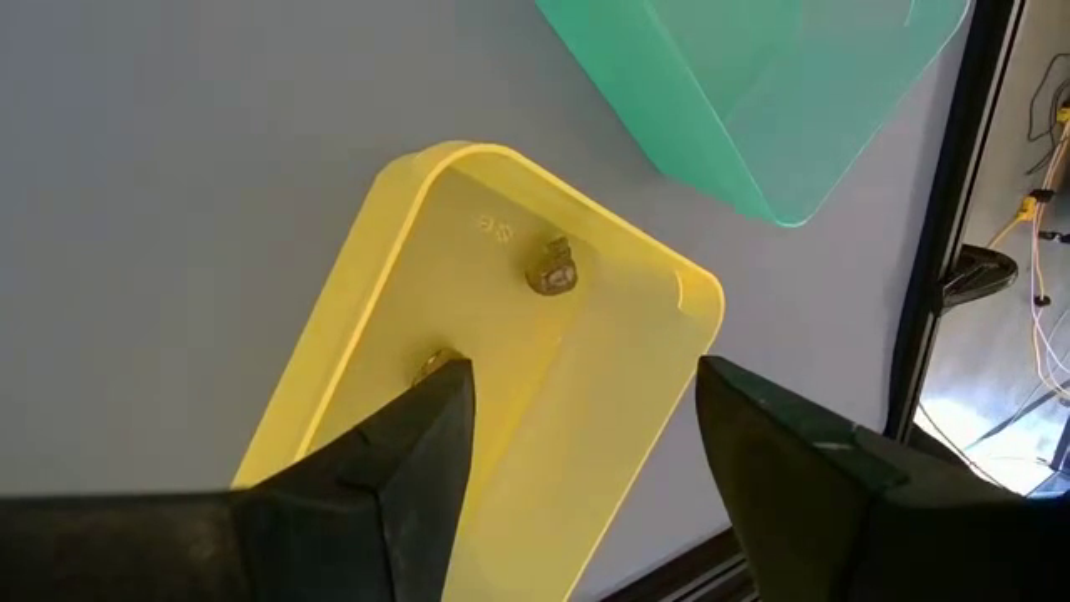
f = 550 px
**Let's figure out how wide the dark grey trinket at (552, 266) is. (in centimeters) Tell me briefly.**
It measures about 2.1 cm.

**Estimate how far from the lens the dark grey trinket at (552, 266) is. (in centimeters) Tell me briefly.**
Its depth is about 22.1 cm.

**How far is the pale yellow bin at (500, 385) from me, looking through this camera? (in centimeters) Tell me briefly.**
Approximately 24.4 cm.

